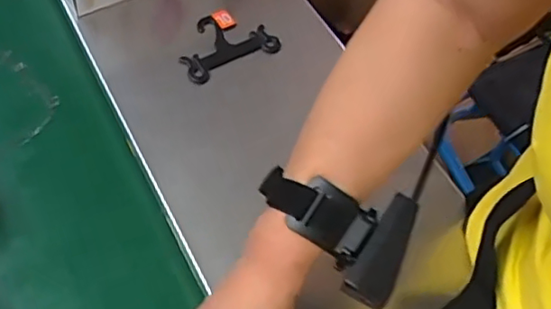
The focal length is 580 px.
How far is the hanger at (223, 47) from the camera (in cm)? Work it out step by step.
Edge pixels: (179, 62), (264, 26)
Real span ~ 9.3 cm
Span in the image = sqrt((264 - 179)**2 + (62 - 26)**2) = 92 px
Depth = focal length * real span / span in the image = 580 * 9.3 / 92 = 58.6 cm
